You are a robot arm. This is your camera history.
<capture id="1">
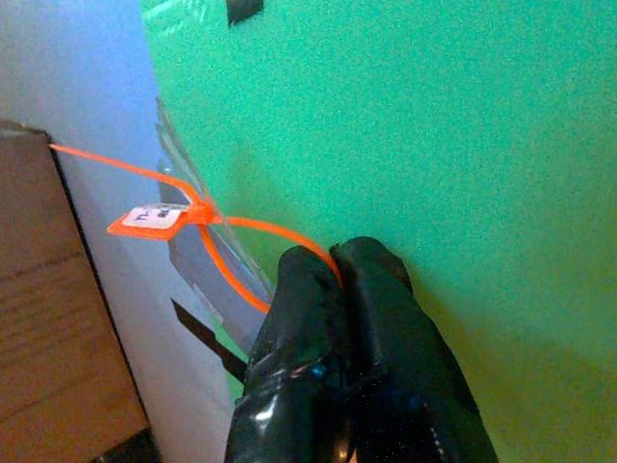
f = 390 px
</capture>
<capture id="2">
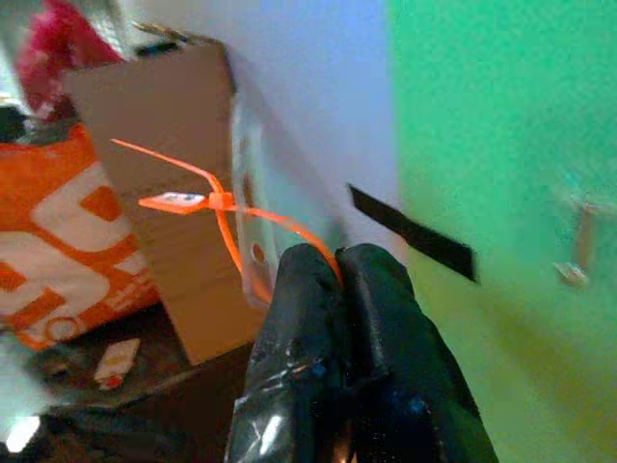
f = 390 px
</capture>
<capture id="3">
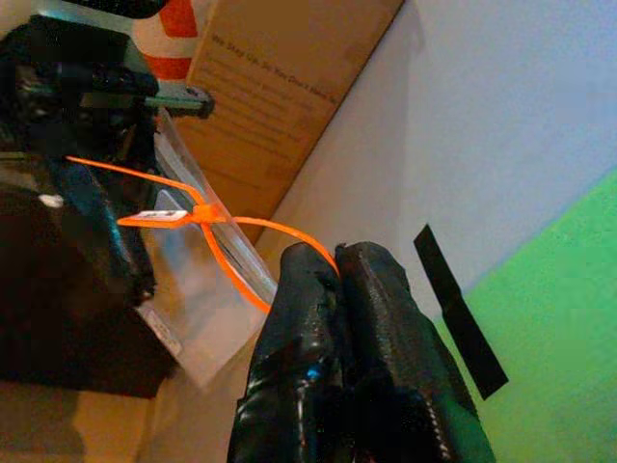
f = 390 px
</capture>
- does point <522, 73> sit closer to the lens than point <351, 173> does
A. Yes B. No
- A. Yes
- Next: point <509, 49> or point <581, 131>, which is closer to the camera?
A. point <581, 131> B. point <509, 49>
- A. point <581, 131>
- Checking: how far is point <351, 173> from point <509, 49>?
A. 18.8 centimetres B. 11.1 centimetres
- A. 18.8 centimetres
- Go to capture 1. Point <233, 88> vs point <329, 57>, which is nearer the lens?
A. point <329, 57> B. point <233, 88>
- A. point <329, 57>
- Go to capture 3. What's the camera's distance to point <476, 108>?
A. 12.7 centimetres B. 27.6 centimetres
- B. 27.6 centimetres
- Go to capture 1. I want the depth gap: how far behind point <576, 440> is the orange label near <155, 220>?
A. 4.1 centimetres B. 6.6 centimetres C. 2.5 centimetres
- C. 2.5 centimetres
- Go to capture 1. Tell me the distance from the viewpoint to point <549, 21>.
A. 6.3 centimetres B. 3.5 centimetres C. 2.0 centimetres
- A. 6.3 centimetres
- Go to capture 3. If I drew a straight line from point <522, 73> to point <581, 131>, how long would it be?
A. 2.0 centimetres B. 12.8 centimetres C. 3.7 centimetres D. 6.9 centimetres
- D. 6.9 centimetres
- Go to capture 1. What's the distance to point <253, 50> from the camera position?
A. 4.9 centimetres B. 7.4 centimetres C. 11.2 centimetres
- C. 11.2 centimetres
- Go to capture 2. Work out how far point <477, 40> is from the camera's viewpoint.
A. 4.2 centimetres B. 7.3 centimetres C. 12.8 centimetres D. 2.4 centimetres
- C. 12.8 centimetres
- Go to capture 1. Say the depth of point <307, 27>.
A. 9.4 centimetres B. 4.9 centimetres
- A. 9.4 centimetres
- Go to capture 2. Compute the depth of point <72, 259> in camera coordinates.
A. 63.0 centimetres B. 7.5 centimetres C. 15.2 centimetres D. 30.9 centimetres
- A. 63.0 centimetres
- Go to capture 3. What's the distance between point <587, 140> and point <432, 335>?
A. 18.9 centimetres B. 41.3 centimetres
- A. 18.9 centimetres
